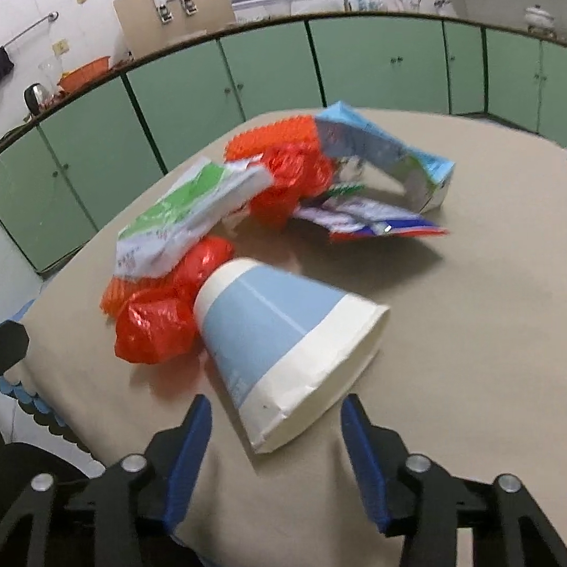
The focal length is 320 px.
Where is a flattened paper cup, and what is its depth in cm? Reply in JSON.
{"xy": [285, 341], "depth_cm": 12.9}
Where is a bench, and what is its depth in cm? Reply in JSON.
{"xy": [511, 305], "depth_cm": 15.8}
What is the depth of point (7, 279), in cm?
111.4
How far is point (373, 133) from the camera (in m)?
0.21
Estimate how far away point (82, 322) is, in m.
0.24
